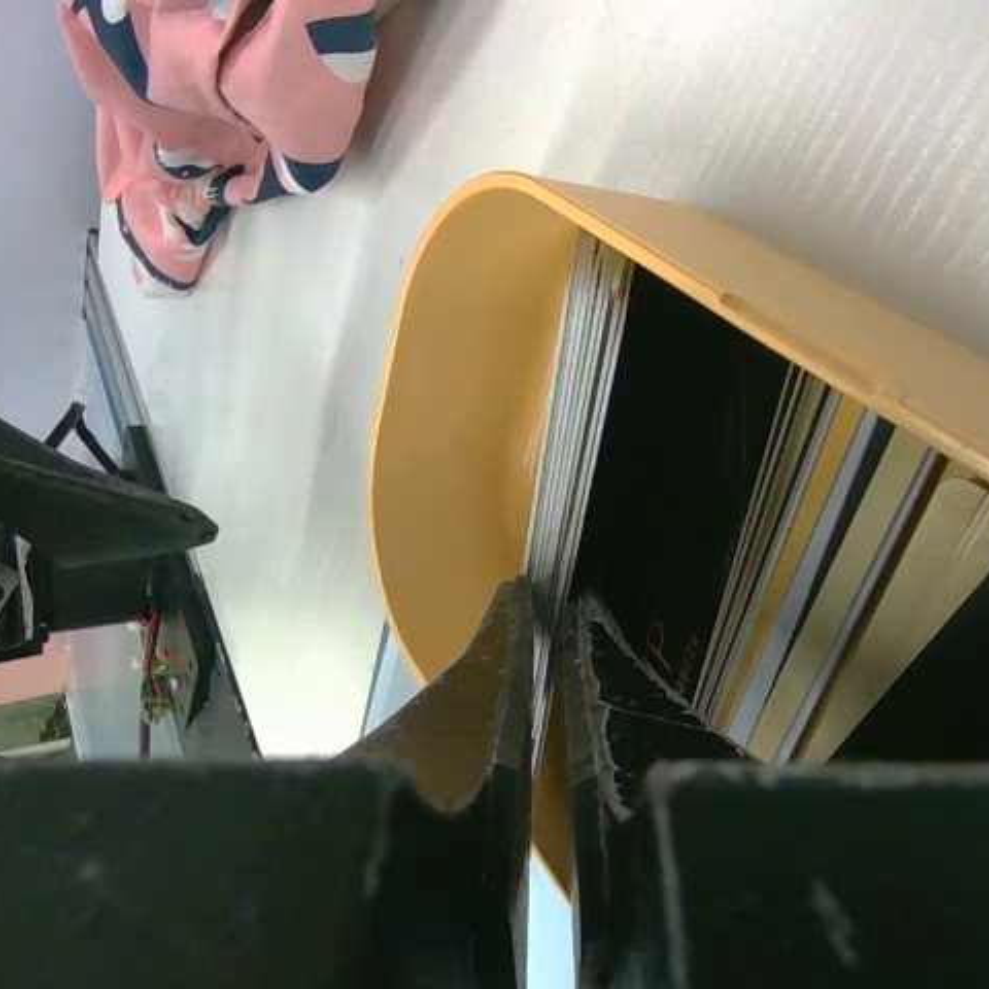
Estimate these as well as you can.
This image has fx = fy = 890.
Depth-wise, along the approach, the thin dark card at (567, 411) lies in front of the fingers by 0.035 metres.
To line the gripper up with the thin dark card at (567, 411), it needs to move 0.003 metres right.
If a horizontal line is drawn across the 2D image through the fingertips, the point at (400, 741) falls below it.
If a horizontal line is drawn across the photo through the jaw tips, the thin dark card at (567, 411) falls above it.
